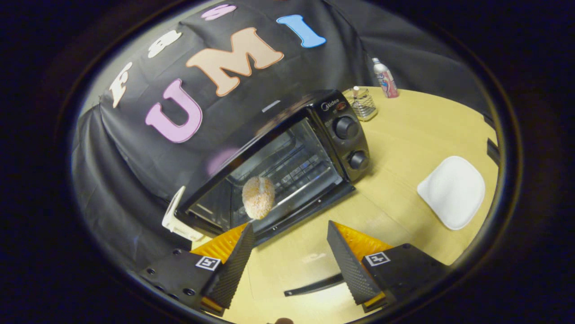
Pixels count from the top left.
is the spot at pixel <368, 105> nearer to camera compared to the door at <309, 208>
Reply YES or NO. NO
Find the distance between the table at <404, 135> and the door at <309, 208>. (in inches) 12.0 inches
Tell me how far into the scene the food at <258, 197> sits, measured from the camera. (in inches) 8.4 inches
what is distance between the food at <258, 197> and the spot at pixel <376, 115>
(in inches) 17.9 inches
